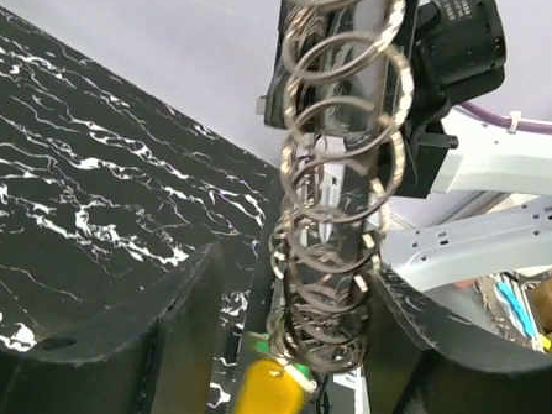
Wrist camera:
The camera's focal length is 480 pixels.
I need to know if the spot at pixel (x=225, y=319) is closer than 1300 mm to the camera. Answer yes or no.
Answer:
Yes
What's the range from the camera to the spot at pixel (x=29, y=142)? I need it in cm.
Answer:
53.5 cm
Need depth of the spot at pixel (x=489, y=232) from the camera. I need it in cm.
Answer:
47.3 cm
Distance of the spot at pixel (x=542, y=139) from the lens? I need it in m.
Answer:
0.387 m
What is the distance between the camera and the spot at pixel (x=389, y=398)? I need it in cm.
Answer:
9.2 cm
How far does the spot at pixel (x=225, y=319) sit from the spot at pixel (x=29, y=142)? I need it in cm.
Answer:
29.1 cm
